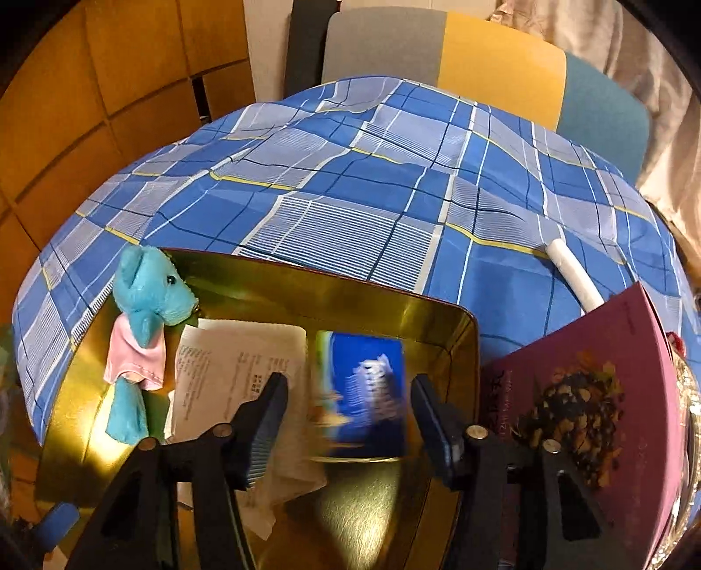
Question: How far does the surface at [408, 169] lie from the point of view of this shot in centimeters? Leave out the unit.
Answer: 32.9

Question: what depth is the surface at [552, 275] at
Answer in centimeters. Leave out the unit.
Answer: 20.5

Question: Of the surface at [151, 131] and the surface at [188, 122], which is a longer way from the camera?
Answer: surface at [188, 122]

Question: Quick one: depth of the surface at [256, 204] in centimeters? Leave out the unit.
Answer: 28.8

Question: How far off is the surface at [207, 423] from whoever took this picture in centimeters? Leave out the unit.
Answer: 11.7

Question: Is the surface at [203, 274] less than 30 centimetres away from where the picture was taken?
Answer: yes

